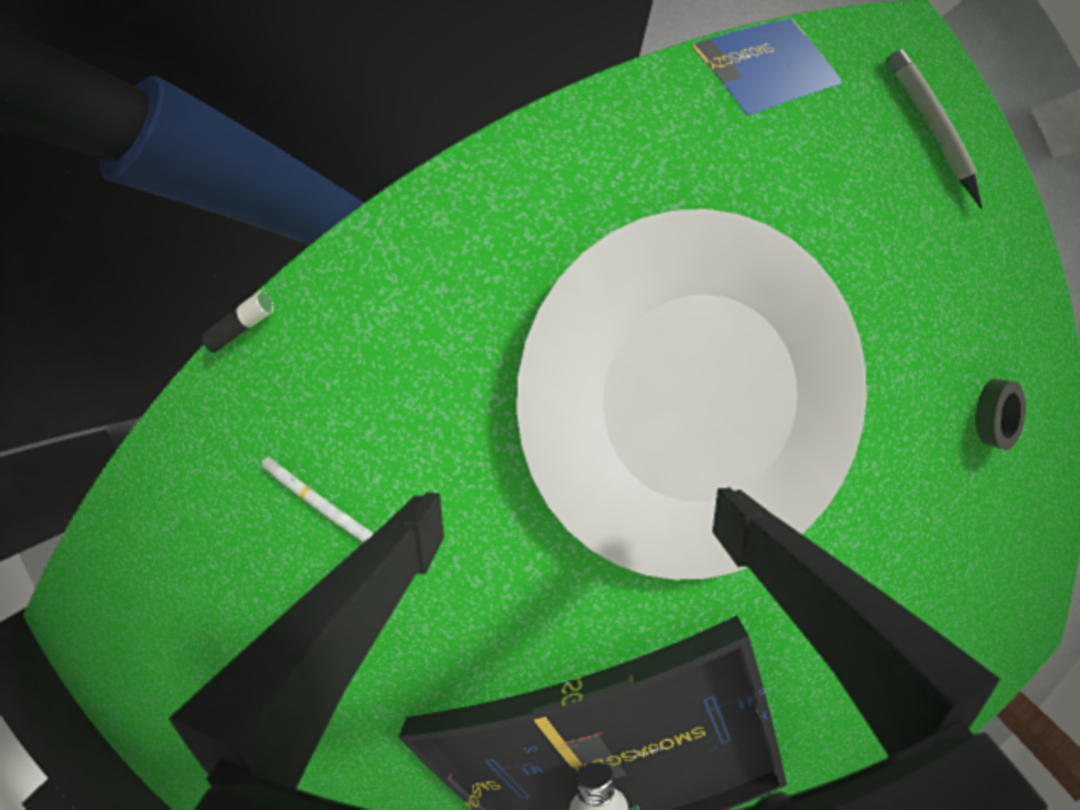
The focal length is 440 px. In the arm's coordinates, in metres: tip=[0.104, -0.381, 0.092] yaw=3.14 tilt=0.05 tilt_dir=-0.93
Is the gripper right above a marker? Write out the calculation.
Marker: at (935, 122)
Spot straight below the gripper: (578, 483)
Offset right in the image: about 0.244 m
Offset up in the image: about 0.219 m
Image right, in the arm's axes = (cos(yaw), sin(yaw)) = (cos(3.14), sin(3.14)) = (-1.000, 0.002)
Image up, in the arm's axes = (-sin(yaw), cos(yaw)) = (-0.002, -1.000)
Move = offset right * image right + offset up * image up = 0.244 * (-1.000, 0.002) + 0.219 * (-0.002, -1.000) = (-0.244, -0.219) m
New position = tip + move = (0.104, -0.381) + (-0.244, -0.219) = (-0.140, -0.600) m
Length of the move = sqrt((-0.244)^2 + (-0.219)^2) = 0.328 m
Lined up (within 0.02 m)? 0.328 >= 0.02, so no
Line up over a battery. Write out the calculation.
Battery: at (238, 321)
Spot straight below the gripper: (578, 483)
Offset right in the image: about -0.181 m
Offset up in the image: about 0.086 m
Image right, in the arm's axes = (cos(yaw), sin(yaw)) = (cos(3.14), sin(3.14)) = (-1.000, 0.002)
Image up, in the arm's axes = (-sin(yaw), cos(yaw)) = (-0.002, -1.000)
Move = offset right * image right + offset up * image up = -0.181 * (-1.000, 0.002) + 0.086 * (-0.002, -1.000) = (0.181, -0.086) m
New position = tip + move = (0.104, -0.381) + (0.181, -0.086) = (0.285, -0.467) m
Length of the move = sqrt(0.181^2 + (-0.086)^2) = 0.200 m
Already lined up (within 0.02 m)? 0.200 >= 0.02, so no
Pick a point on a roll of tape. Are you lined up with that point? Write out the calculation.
Roll of tape: at (1009, 415)
Spot straight below the gripper: (578, 483)
Offset right in the image: about 0.320 m
Offset up in the image: about 0.025 m
Image right, in the arm's axes = (cos(yaw), sin(yaw)) = (cos(3.14), sin(3.14)) = (-1.000, 0.002)
Image up, in the arm's axes = (-sin(yaw), cos(yaw)) = (-0.002, -1.000)
Move = offset right * image right + offset up * image up = 0.320 * (-1.000, 0.002) + 0.025 * (-0.002, -1.000) = (-0.320, -0.024) m
New position = tip + move = (0.104, -0.381) + (-0.320, -0.024) = (-0.216, -0.405) m
Length of the move = sqrt((-0.320)^2 + (-0.024)^2) = 0.321 m
Lined up (within 0.02 m)? 0.321 >= 0.02, so no
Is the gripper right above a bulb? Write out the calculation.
Bulb: at (596, 788)
Spot straight below the gripper: (578, 483)
Offset right in the image: about 0.016 m
Offset up in the image: about -0.210 m
Image right, in the arm's axes = (cos(yaw), sin(yaw)) = (cos(3.14), sin(3.14)) = (-1.000, 0.002)
Image up, in the arm's axes = (-sin(yaw), cos(yaw)) = (-0.002, -1.000)
Move = offset right * image right + offset up * image up = 0.016 * (-1.000, 0.002) + (-0.210) * (-0.002, -1.000) = (-0.016, 0.210) m
New position = tip + move = (0.104, -0.381) + (-0.016, 0.210) = (0.088, -0.171) m
Length of the move = sqrt((-0.016)^2 + 0.210^2) = 0.211 m
Lined up (within 0.02 m)? 0.211 >= 0.02, so no
